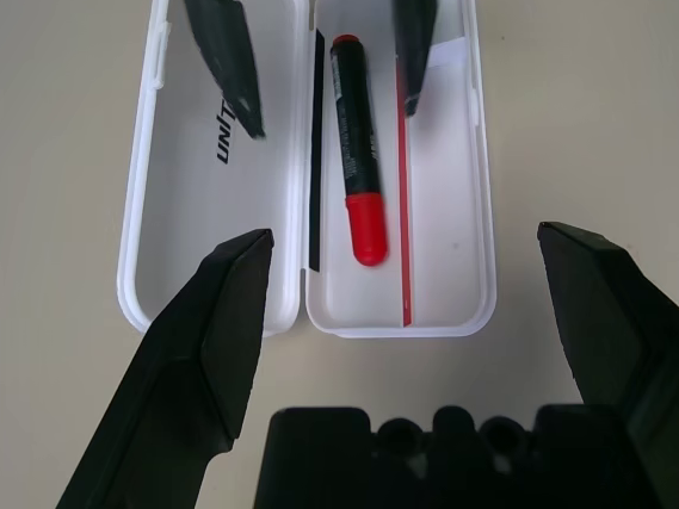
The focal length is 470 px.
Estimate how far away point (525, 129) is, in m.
0.215
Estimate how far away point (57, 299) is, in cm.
30.5
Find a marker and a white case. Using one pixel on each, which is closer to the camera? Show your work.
Marker: at (364, 202), depth ≈ 21.9 cm
White case: at (192, 199), depth ≈ 18.4 cm
Compare the depths: 18.4 < 21.9
Answer: white case
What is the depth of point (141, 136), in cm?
16.5
